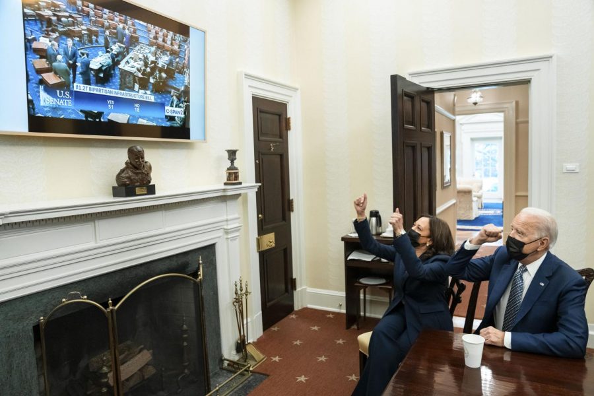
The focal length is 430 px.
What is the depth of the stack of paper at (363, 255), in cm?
380.3
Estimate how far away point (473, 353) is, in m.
1.512
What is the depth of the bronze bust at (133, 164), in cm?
230.5
